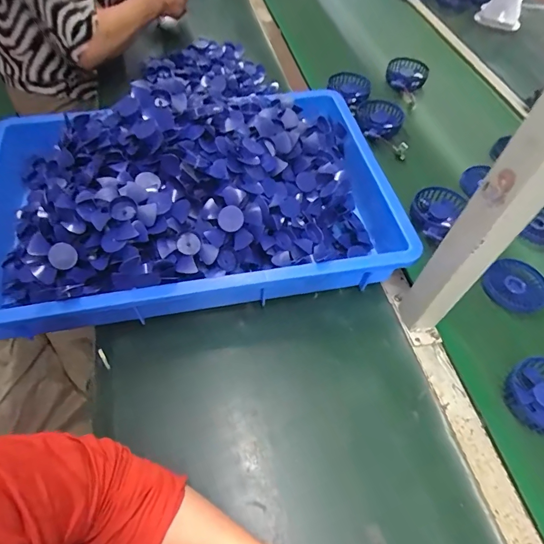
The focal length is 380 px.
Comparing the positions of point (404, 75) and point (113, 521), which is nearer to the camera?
point (113, 521)

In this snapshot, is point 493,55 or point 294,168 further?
point 493,55

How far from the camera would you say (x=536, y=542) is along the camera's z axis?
1.250 ft

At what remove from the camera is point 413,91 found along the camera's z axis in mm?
838

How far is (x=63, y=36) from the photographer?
69.0cm

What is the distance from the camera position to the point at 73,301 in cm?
42.4

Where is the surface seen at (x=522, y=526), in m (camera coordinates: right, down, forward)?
(0.254, 0.259, 0.389)

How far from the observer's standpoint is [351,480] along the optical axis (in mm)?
410

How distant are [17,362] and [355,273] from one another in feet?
3.312

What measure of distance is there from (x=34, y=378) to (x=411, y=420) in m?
1.020

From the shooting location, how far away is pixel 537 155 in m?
0.299

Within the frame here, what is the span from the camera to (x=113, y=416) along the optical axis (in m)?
0.449

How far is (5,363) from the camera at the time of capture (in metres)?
1.007

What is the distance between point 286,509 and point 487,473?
0.223m

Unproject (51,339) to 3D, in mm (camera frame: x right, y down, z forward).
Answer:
(-627, 192, 1035)

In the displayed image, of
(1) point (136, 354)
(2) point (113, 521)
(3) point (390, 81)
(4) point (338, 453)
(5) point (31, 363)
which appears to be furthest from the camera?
(5) point (31, 363)

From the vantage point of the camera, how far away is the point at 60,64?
2.484 ft

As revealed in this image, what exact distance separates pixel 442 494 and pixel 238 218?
0.373 m

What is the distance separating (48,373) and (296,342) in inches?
34.10

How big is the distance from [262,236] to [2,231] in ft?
1.283

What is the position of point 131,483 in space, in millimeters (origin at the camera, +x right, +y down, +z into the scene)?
(-127, 192, 328)

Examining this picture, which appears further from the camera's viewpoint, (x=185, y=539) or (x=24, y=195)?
(x=24, y=195)

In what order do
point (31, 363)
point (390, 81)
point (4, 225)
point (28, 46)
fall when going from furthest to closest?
1. point (31, 363)
2. point (390, 81)
3. point (28, 46)
4. point (4, 225)
